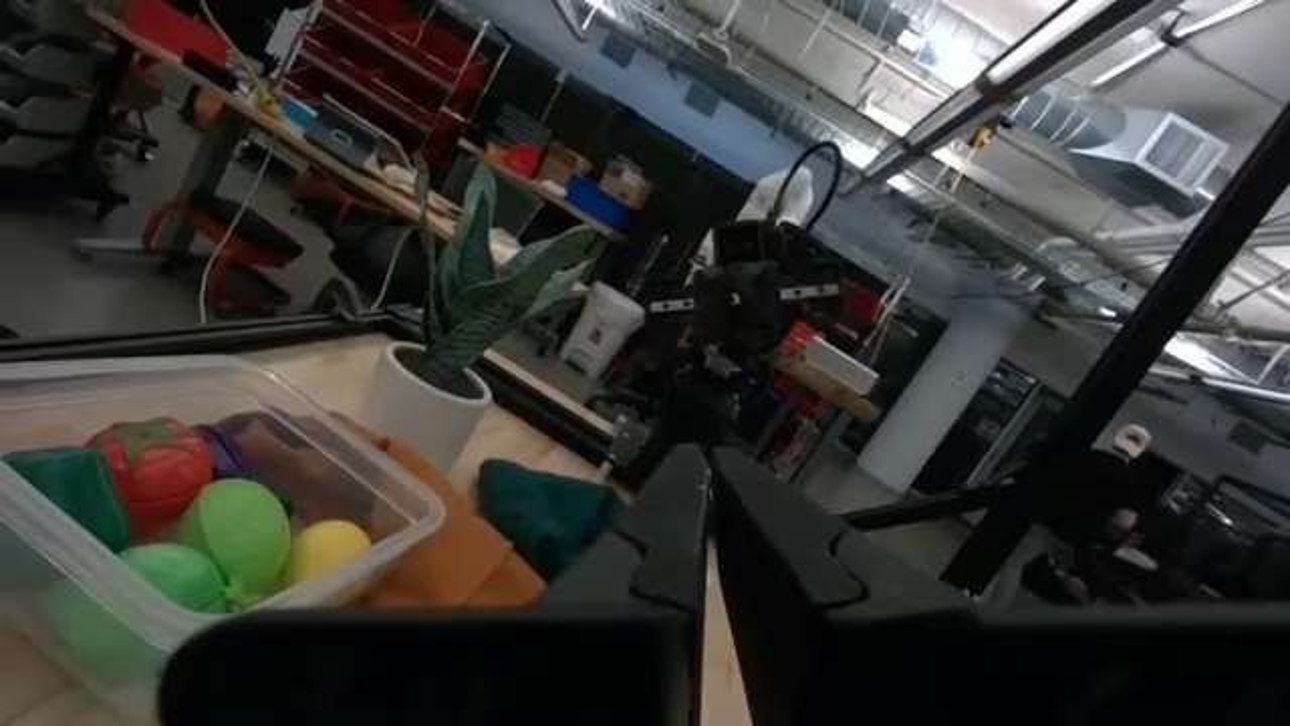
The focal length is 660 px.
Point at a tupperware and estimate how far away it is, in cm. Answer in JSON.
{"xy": [83, 606], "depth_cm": 23.4}
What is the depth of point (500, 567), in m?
0.40
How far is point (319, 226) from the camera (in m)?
4.02
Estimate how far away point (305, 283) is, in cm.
341.8
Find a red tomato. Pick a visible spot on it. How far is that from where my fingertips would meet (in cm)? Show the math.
Where the fingertips would meet: pixel (710, 484), depth ~ 11.0 cm
Red tomato: pixel (154, 450), depth ~ 31.3 cm
Ahead = object depth - fingertip depth = 31.3 - 11.0 = 20.3 cm
Right of the fingertips ~ -25.0 cm
Down from the fingertips ~ 2.0 cm
Total distance = sqrt(ahead**2 + right**2 + down**2) = sqrt(20.3**2 + (-25.0)**2 + 2.0**2) = 32.3 cm
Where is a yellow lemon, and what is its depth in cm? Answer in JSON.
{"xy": [333, 541], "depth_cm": 33.4}
